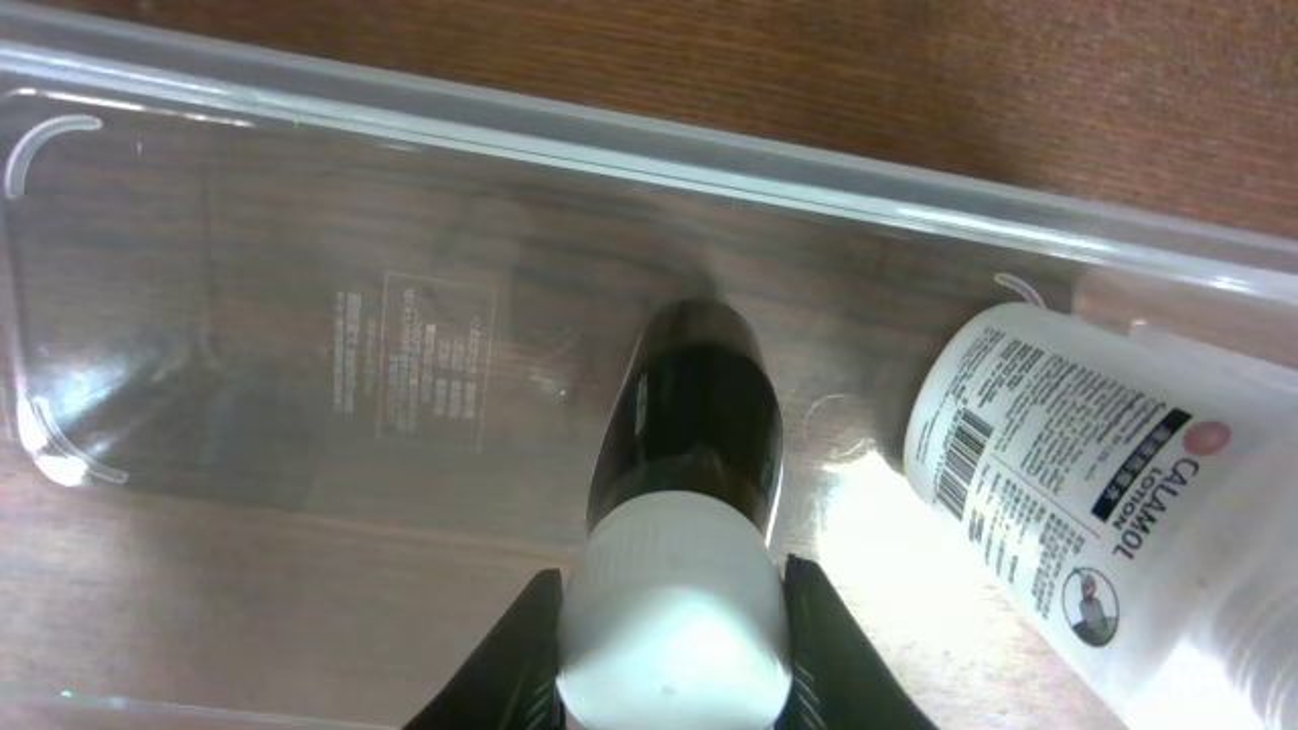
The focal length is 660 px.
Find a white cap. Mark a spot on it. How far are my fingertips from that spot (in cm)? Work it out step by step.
Where the fingertips would meet: at (641, 604), depth ≈ 9.5 cm
White cap: at (674, 627), depth ≈ 7.5 cm
Ahead = object depth - fingertip depth = 7.5 - 9.5 = -2.0 cm
Right of the fingertips ≈ 0.4 cm
Down from the fingertips ≈ -0.5 cm
Straight-line distance = √(ahead² + right² + down²) = √((-2.0)² + 0.4² + (-0.5)²) = 2.1 cm
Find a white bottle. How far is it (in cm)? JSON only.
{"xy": [1102, 455], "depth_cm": 12.4}
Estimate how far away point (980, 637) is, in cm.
22.5
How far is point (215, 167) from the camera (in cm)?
16.8
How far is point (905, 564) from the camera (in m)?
0.214
